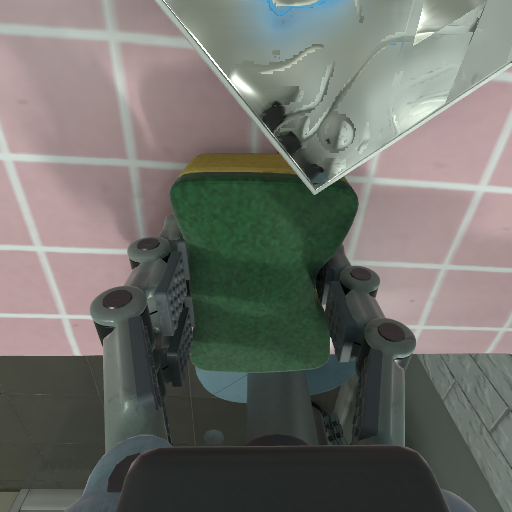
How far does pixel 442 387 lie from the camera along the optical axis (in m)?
0.722

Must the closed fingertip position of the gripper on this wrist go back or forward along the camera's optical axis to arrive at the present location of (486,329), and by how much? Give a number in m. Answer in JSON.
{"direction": "forward", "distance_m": 0.041}

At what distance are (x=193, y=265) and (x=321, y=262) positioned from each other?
0.049 meters

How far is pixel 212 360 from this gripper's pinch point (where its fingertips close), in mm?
50

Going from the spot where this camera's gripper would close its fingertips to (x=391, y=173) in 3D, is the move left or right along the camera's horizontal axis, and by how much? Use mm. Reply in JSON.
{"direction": "right", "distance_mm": 57}

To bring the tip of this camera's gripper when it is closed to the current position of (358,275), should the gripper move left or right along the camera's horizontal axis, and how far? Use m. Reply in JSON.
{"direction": "right", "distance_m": 0.038}

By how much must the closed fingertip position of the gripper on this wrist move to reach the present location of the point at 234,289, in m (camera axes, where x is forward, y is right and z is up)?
(-0.019, -0.009, -0.009)

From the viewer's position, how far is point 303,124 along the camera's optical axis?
0.198 ft

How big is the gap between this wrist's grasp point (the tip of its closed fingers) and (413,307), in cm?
9.5

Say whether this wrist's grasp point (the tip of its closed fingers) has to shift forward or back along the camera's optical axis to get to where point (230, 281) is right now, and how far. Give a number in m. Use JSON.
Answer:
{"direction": "back", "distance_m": 0.021}

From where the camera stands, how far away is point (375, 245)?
0.510 ft

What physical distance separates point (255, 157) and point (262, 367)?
95 millimetres

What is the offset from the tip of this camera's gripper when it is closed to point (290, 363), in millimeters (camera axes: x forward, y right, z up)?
(5, 16, -47)

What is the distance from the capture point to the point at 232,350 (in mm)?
146

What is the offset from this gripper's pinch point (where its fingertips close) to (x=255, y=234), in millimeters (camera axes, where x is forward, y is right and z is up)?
(-32, -1, 11)

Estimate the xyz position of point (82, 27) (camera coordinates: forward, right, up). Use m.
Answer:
(0.108, -0.058, 0.077)

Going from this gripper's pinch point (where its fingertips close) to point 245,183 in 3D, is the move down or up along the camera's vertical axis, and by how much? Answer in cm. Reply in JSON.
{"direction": "up", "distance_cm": 2.7}

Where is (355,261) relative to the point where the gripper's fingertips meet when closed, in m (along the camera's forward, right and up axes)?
(0.014, 0.049, 0.001)

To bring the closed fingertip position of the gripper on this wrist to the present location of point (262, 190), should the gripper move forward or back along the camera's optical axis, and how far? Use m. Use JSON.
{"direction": "back", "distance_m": 0.041}
